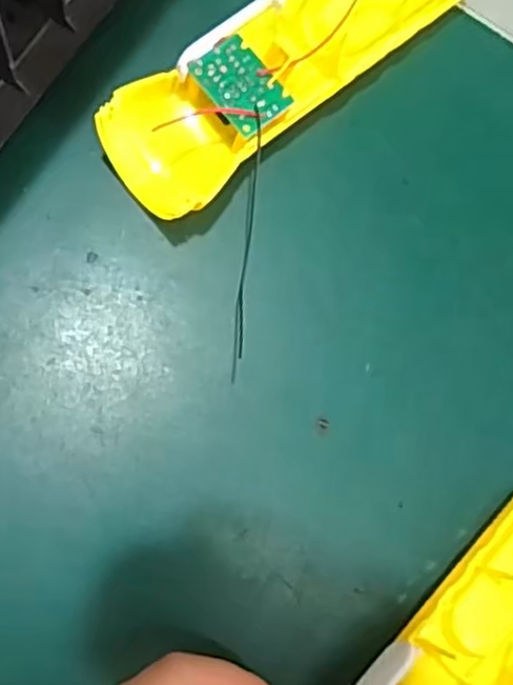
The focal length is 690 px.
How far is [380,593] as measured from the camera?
27.2 centimetres

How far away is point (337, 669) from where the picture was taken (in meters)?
0.263

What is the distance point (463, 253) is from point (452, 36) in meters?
0.092

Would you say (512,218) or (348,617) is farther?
(512,218)

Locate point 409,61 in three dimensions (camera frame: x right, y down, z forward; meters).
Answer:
(0.062, -0.116, 0.306)

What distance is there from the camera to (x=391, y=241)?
300 mm

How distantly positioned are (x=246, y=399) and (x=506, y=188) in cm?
14.1

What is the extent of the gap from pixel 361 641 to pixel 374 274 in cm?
14.5

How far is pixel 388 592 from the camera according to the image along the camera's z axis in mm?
272

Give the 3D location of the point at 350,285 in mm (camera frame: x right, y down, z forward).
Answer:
(37, -23, 294)

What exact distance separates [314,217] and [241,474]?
0.109 m

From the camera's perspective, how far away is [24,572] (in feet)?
0.821

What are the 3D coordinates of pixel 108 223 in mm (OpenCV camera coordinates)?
(-60, -48, 277)

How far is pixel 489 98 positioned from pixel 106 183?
0.539 ft

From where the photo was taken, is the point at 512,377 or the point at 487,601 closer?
the point at 487,601

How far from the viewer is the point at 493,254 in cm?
30.5

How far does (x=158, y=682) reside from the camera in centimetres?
22.1

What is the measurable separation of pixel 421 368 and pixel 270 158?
105mm

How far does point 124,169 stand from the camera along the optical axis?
0.270 m

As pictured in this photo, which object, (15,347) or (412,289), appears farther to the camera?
(412,289)

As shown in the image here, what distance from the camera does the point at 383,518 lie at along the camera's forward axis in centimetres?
27.8
